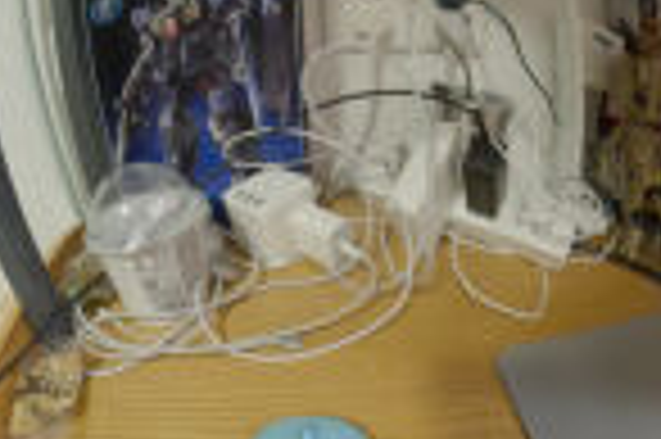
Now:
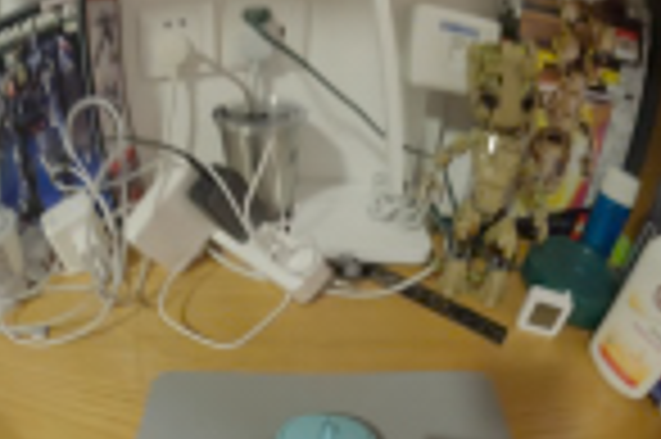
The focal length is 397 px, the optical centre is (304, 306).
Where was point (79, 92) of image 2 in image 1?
[287, 42]
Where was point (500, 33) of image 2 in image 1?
[624, 46]
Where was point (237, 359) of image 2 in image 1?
[549, 326]
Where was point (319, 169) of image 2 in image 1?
hidden
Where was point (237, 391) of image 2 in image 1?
[571, 353]
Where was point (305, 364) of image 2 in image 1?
[595, 320]
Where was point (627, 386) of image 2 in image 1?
out of view
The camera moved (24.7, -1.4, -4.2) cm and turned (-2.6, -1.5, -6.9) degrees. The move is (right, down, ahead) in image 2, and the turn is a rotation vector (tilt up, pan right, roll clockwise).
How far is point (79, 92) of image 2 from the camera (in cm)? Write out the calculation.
Same point in image 1: (287, 42)
Lens distortion: too large to triangulate
Depth by eye ≈ 31.0 cm
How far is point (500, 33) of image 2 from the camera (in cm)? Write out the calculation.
Same point in image 1: (624, 46)
Lens distortion: too large to triangulate
Depth by eye ≈ 28.7 cm
